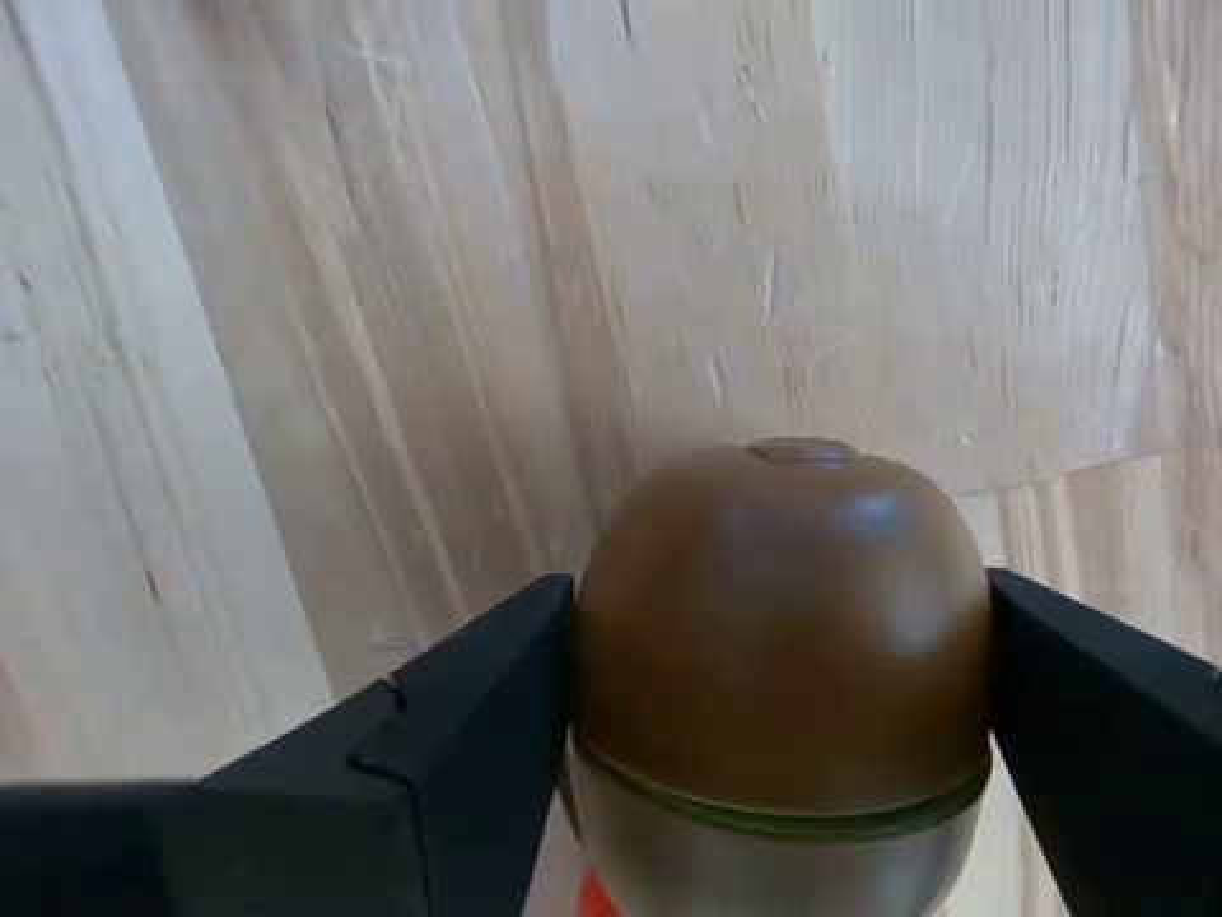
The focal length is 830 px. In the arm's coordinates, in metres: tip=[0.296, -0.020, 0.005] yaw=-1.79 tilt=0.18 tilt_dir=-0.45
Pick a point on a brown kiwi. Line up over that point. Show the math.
Brown kiwi: pixel (785, 648)
Spot straight below the gripper: (788, 602)
Error right in the image ≈ -0.004 m
Error up in the image ≈ 0.005 m (measured parallel to the ground, though from here the point appears below the landing spot)
Image right, in the arm's axes = (cos(yaw), sin(yaw)) = (cos(-1.79), sin(-1.79)) = (-0.217, -0.976)
Image up, in the arm's axes = (-sin(yaw), cos(yaw)) = (0.976, -0.217)
Move = error right × image right + error up × image up = -0.004 × (-0.217, -0.976) + 0.005 × (0.976, -0.217) = (0.006, 0.003) m
Goal = tip + move = (0.296, -0.020) + (0.006, 0.003) = (0.302, -0.017) m
Distance to move = √(0.006² + 0.003²) = 0.007 m
Already lined up (within 0.02 m)? 0.007 < 0.02, so yes
